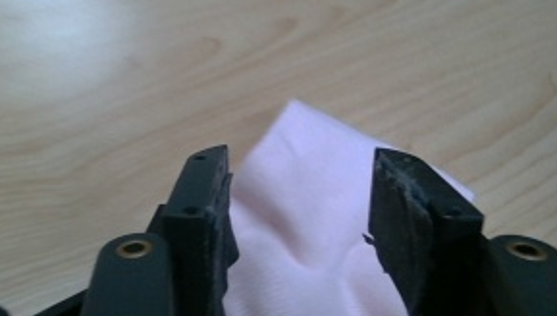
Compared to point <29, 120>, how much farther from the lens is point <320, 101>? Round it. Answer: 5 cm
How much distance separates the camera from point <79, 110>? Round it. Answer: 16 cm
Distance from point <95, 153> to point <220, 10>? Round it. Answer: 11 cm
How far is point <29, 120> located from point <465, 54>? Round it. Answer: 24 cm
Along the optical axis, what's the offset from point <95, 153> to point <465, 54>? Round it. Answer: 11 cm
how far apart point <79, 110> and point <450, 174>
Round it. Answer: 16 cm
